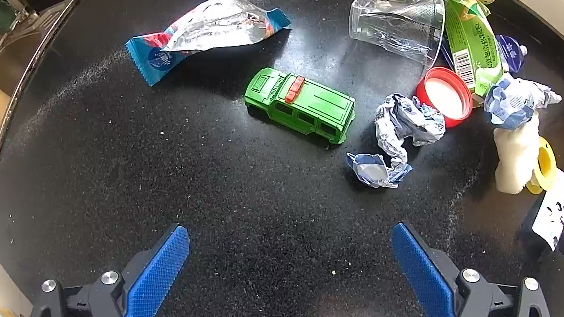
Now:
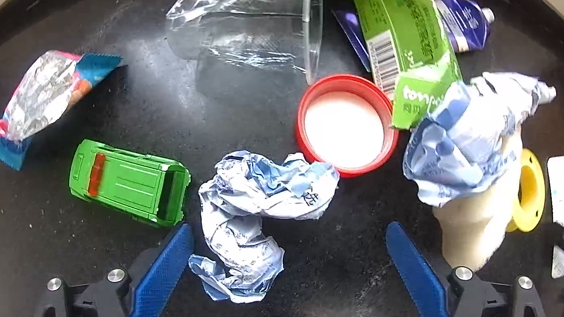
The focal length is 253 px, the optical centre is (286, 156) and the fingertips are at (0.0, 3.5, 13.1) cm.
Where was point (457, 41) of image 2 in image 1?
[502, 65]
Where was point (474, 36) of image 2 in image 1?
[513, 63]
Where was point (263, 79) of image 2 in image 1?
[396, 62]
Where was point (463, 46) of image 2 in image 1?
[506, 68]
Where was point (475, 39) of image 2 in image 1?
[513, 65]
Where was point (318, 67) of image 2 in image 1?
[435, 60]
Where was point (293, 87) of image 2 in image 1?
[413, 71]
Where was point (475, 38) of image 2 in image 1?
[513, 64]
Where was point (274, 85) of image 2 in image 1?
[403, 67]
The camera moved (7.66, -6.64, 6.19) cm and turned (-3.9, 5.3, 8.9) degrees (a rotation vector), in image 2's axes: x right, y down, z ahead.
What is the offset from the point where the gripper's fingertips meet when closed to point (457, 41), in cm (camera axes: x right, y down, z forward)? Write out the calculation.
Same point in image 1: (502, 65)
Lens distortion: too large to triangulate
Depth by eye ≈ 14.2 cm
Right of the camera ≈ 12.8 cm
Down from the camera ≈ -8.6 cm
From the fingertips = (right, down, depth) - fingertips = (12.8, -8.6, 14.2) - (0.0, 3.5, 13.1) = (12.8, -12.1, 1.1) cm
Between the fingers? no
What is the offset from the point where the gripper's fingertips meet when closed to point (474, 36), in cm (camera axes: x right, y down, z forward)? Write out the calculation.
Same point in image 1: (513, 63)
Lens distortion: too large to triangulate
Depth by eye ≈ 14.3 cm
Right of the camera ≈ 15.1 cm
Down from the camera ≈ -9.7 cm
From the fingertips = (right, down, depth) - fingertips = (15.1, -9.7, 14.3) - (0.0, 3.5, 13.1) = (15.1, -13.2, 1.2) cm
Between the fingers? no
